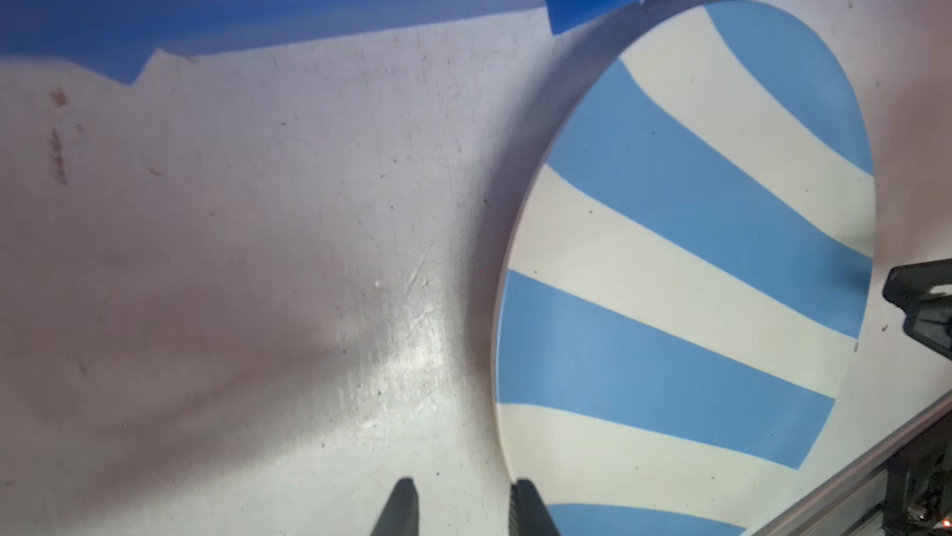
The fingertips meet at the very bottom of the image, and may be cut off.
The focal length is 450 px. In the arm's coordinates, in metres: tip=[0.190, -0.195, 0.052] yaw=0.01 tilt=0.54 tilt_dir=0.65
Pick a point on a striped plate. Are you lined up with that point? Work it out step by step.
Striped plate: at (686, 288)
Spot straight below the gripper: (393, 412)
Error right in the image ≈ 0.106 m
Error up in the image ≈ 0.028 m
Image right, in the arm's axes = (cos(yaw), sin(yaw)) = (cos(0.01), sin(0.01)) = (1.000, 0.010)
Image up, in the arm's axes = (-sin(yaw), cos(yaw)) = (-0.010, 1.000)
Move = error right × image right + error up × image up = 0.106 × (1.000, 0.010) + 0.028 × (-0.010, 1.000) = (0.106, 0.029) m
New position = tip + move = (0.190, -0.195) + (0.106, 0.029) = (0.296, -0.166) m
Distance to move = √(0.106² + 0.029²) = 0.110 m
Lined up (within 0.02 m)? 0.110 ≥ 0.02, so no
